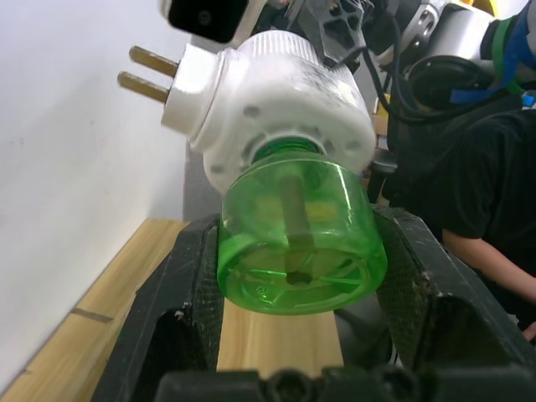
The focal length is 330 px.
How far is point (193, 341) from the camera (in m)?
0.06
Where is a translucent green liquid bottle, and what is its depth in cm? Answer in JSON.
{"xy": [302, 251], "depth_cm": 7.5}
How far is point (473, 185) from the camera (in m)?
0.80
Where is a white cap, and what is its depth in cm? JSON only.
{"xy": [193, 91], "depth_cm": 10.2}
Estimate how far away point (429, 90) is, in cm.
27.8
